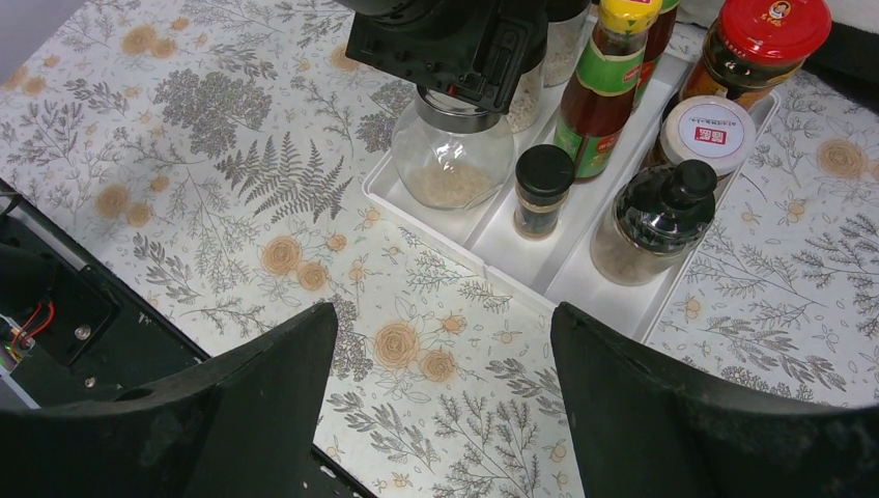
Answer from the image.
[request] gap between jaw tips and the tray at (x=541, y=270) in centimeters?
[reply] 26.7 centimetres.
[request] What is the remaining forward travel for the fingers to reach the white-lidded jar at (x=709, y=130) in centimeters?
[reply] 19.0 centimetres.
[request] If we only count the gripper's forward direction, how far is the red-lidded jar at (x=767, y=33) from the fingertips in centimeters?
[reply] 21.6 centimetres.
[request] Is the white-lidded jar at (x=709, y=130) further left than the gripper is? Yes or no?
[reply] No.
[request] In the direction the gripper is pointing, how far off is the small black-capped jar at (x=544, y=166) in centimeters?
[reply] 16.7 centimetres.
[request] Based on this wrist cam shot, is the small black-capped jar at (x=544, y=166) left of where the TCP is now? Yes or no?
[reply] No.
